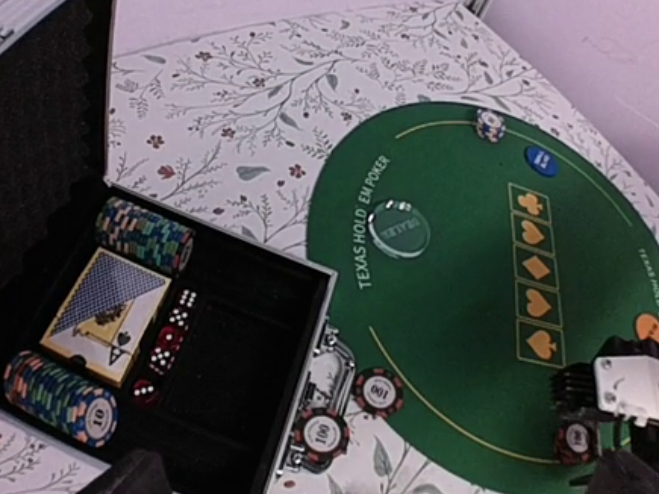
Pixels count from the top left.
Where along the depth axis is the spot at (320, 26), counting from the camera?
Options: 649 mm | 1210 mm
649 mm
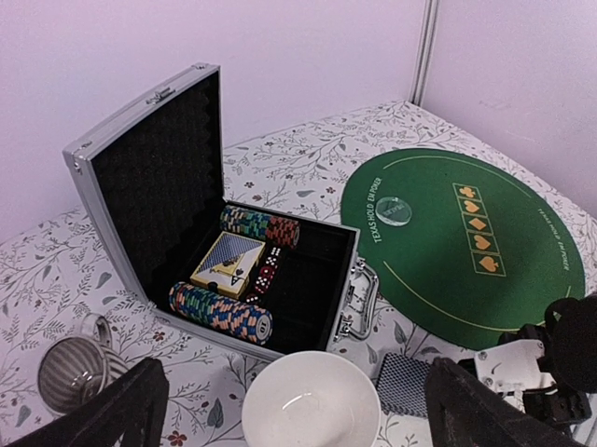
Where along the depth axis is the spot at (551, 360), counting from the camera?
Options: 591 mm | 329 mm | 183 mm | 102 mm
183 mm
